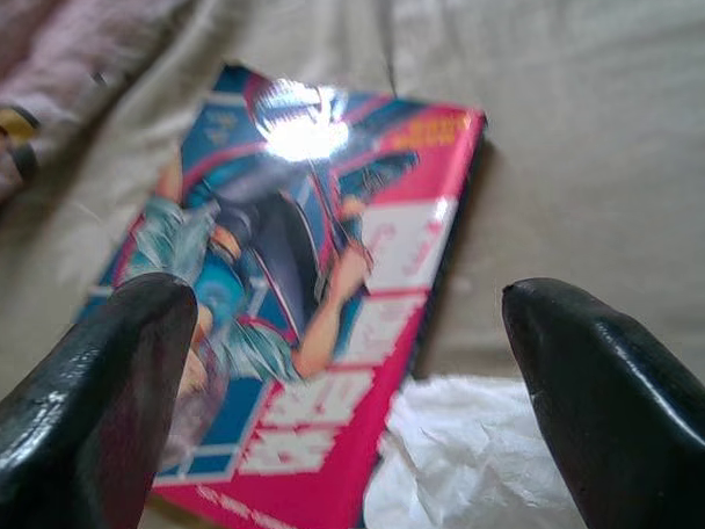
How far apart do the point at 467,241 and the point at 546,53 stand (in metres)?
0.123

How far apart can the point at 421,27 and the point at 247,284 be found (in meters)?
0.184

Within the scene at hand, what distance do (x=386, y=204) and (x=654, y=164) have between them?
0.417 ft

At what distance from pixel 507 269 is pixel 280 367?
0.108 metres

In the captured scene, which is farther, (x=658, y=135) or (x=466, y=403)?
(x=658, y=135)

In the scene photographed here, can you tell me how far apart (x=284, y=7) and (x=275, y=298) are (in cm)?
19.8

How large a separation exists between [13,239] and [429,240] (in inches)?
8.76

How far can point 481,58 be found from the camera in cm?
25.8

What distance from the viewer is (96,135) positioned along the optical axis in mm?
271

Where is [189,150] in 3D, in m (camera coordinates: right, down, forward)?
(-0.086, -0.060, 0.245)

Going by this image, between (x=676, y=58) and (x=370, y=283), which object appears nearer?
(x=370, y=283)

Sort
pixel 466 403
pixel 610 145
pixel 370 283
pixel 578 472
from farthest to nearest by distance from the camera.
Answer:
1. pixel 610 145
2. pixel 370 283
3. pixel 466 403
4. pixel 578 472

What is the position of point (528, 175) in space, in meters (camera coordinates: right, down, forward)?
(0.084, -0.043, 0.225)

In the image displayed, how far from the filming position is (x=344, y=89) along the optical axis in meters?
0.251

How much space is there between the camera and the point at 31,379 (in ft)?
0.196

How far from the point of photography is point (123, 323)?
0.235 feet

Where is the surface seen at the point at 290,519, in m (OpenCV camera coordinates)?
(-0.023, 0.094, 0.172)

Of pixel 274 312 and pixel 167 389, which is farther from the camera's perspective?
pixel 274 312

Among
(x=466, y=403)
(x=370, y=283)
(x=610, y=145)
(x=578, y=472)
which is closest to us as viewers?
(x=578, y=472)

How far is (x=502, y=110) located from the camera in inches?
9.55

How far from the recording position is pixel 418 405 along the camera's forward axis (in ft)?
0.574

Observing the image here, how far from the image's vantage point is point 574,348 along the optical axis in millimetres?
76

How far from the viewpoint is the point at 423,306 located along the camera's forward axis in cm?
19.6
